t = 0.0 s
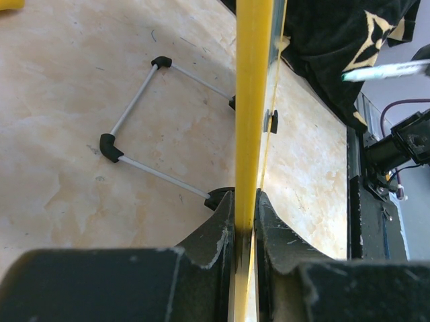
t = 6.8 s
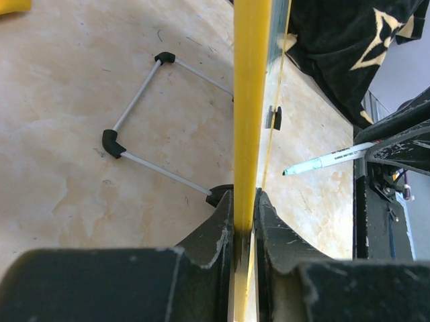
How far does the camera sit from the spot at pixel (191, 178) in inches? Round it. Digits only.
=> 11
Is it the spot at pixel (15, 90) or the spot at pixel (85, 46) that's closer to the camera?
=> spot at pixel (15, 90)
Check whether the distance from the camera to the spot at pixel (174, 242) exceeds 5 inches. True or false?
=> true
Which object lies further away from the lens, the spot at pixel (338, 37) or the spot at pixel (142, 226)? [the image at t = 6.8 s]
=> spot at pixel (338, 37)
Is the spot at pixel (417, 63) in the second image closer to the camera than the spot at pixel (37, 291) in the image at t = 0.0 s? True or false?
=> false
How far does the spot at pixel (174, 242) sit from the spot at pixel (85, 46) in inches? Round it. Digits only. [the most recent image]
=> 8
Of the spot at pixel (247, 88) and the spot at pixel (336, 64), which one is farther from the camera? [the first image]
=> spot at pixel (336, 64)
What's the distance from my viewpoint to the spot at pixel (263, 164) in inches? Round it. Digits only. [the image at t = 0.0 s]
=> 14
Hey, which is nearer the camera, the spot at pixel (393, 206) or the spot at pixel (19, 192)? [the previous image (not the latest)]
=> spot at pixel (19, 192)
